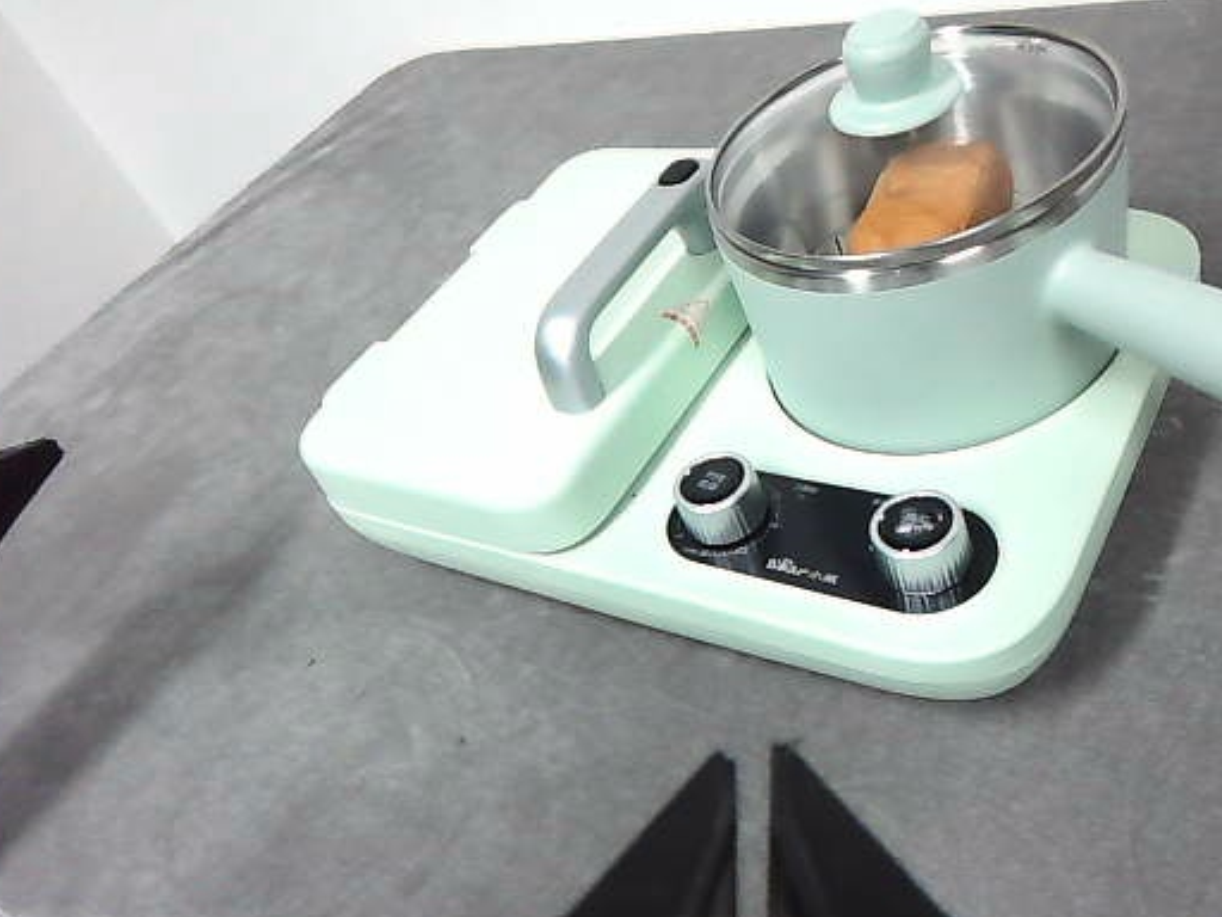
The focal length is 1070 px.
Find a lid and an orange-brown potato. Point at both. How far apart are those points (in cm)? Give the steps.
Lid: at (915, 130), depth: about 37.8 cm
Orange-brown potato: at (929, 197), depth: about 38.7 cm
Gap in the image plane: about 2.2 cm
Depth gap = 38.7 - 37.8 = 0.9 cm
Total distance = sqrt(gap in the image plane^2 + depth gap^2) = sqrt(2.2^2 + 0.9^2) = 2.4 cm
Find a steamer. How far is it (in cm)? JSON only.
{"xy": [943, 318], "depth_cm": 36.8}
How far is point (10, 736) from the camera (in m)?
0.549
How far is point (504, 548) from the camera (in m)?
0.452
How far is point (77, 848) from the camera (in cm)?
48.4
